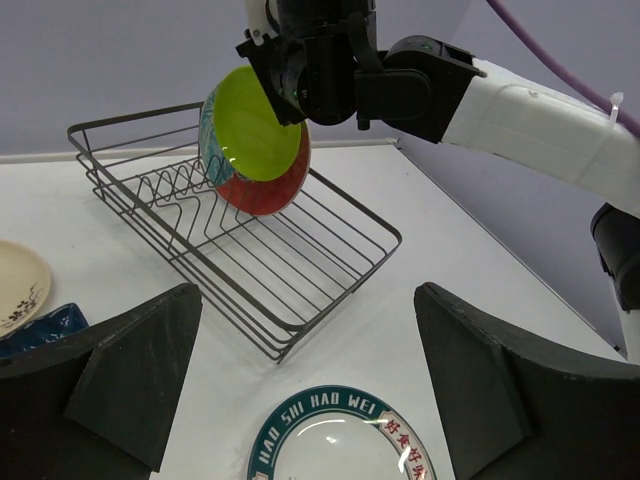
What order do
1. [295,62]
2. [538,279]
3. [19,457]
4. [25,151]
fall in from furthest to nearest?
[538,279], [25,151], [295,62], [19,457]

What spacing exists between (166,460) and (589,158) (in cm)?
44.0

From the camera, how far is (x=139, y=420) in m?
0.101

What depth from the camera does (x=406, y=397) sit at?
0.498 m

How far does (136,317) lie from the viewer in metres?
0.105

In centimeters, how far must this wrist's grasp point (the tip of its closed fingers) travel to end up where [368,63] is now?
19.6

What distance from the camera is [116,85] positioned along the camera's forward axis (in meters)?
0.604

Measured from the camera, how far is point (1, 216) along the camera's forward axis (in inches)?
19.48

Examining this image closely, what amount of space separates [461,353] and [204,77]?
2.273 feet

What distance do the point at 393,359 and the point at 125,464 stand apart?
18.63 inches

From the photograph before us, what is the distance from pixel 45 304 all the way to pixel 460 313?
477 millimetres

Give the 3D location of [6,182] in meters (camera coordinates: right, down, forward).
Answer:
(-0.439, -0.088, 0.537)

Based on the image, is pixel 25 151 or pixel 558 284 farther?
pixel 558 284

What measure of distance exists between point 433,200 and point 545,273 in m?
0.286

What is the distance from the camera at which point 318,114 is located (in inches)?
12.23

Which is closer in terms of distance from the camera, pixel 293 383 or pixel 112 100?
pixel 293 383

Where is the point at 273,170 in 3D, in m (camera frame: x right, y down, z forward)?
(-0.070, -0.106, 0.553)

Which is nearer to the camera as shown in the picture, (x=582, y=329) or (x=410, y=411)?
(x=410, y=411)

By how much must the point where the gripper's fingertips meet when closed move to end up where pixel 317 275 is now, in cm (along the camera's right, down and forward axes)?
(-0.2, 2.9, 44.8)

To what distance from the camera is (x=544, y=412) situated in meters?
0.065

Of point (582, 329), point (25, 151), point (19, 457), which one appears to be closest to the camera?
point (19, 457)

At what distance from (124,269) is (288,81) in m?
0.331

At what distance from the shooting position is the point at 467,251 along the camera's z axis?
0.780 m

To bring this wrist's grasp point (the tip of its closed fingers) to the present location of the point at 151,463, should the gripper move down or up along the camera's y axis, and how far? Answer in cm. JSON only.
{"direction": "down", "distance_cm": 4.5}

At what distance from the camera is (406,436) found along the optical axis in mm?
449

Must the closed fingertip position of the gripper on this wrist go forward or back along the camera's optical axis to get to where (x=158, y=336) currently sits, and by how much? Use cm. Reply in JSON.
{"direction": "back", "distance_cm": 3.6}

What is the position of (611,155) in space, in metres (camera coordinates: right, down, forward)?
(0.207, -0.065, 0.278)
